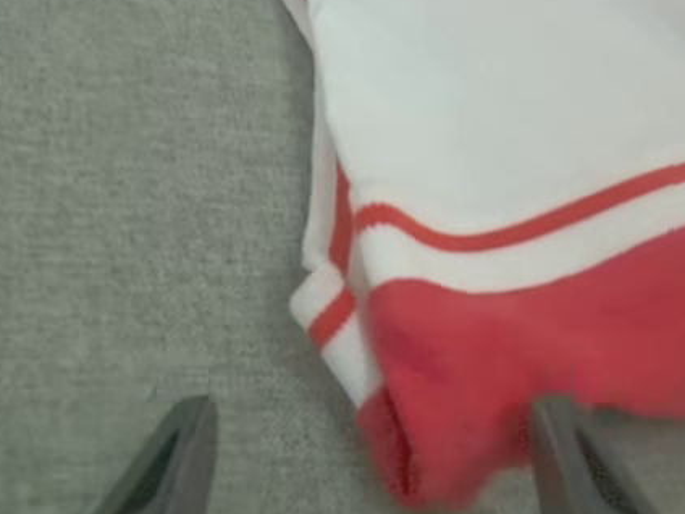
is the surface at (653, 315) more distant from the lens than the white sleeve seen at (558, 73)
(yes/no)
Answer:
no
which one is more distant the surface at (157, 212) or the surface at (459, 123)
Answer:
Checking the surface at (157, 212) against the surface at (459, 123), the farther from the camera turns out to be the surface at (459, 123).
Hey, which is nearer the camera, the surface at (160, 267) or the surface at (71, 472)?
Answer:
The nearer to the camera, of the surface at (160, 267) and the surface at (71, 472), is the surface at (71, 472).
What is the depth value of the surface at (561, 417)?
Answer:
The distance between the camera and the surface at (561, 417) comes out to 99 millimeters.
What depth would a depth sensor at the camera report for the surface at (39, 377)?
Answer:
The surface at (39, 377) appears at a camera distance of 108 millimeters.
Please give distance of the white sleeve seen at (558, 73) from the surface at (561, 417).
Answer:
The Euclidean distance from the white sleeve seen at (558, 73) to the surface at (561, 417) measures 101 millimeters.
